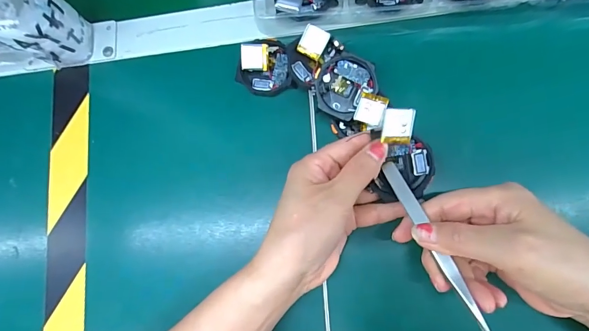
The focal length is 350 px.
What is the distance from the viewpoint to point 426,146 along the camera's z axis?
0.787ft

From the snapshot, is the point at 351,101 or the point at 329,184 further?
the point at 351,101

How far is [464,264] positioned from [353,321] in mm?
95

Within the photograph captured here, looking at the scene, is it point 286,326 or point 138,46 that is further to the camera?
point 138,46

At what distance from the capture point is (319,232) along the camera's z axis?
0.715ft

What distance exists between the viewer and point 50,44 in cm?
29.9

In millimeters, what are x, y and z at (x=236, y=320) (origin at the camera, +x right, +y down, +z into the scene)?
(-37, 99, 222)

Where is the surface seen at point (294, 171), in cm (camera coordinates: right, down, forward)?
(0.0, 0.4, 23.9)

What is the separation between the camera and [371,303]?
0.270 m

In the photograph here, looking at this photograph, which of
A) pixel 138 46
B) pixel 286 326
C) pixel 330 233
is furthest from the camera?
pixel 138 46

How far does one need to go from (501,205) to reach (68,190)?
35.0 cm

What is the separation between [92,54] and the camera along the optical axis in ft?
1.111

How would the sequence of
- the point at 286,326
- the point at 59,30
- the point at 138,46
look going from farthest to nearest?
the point at 138,46 > the point at 59,30 > the point at 286,326

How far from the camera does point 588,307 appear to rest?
0.188m

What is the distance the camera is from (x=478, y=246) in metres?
0.200

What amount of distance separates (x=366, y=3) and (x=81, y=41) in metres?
0.262

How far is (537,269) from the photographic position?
0.186 meters

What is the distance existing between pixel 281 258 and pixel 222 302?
5.1 cm

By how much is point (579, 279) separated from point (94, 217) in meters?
0.355

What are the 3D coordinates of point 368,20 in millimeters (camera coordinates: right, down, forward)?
(64, -125, 302)

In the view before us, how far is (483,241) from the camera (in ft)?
0.653

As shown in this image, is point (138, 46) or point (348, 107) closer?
point (348, 107)

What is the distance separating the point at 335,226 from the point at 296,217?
2.5 cm
